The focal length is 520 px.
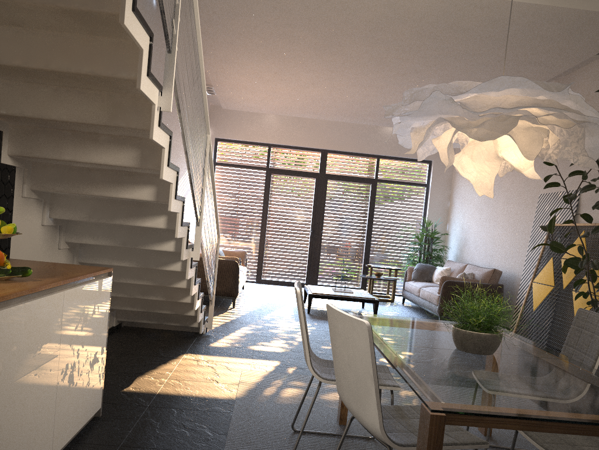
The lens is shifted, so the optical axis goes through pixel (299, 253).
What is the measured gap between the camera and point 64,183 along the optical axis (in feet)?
10.4

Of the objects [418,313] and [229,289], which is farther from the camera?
[418,313]

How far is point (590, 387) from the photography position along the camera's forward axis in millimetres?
2025

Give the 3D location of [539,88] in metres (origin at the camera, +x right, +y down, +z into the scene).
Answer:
(0.94, -0.65, 2.04)

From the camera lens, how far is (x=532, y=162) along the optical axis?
237 cm

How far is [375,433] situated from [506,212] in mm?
7002

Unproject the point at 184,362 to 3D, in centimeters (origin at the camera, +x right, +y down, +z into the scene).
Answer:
(-98, 92, 440)

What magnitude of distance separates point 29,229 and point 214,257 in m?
2.27

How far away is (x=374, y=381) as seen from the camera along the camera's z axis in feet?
6.07

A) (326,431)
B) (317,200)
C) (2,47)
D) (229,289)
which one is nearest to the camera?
(2,47)

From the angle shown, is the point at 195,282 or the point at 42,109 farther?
the point at 195,282

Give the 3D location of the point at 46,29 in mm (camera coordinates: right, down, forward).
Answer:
(-1105, -979, 2262)

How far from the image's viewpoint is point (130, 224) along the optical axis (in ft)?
11.5

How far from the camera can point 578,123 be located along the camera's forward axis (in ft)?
7.32

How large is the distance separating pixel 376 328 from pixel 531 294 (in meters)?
4.51

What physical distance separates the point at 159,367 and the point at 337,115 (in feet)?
22.7

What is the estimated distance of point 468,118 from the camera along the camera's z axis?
2.17 meters

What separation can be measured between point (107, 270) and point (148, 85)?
1110mm

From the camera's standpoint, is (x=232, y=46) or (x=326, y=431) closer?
(x=326, y=431)

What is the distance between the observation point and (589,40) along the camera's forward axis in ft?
17.4

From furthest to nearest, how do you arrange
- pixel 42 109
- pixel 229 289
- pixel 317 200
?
pixel 317 200 → pixel 229 289 → pixel 42 109

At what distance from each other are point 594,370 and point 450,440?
85cm

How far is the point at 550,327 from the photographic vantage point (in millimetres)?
5971
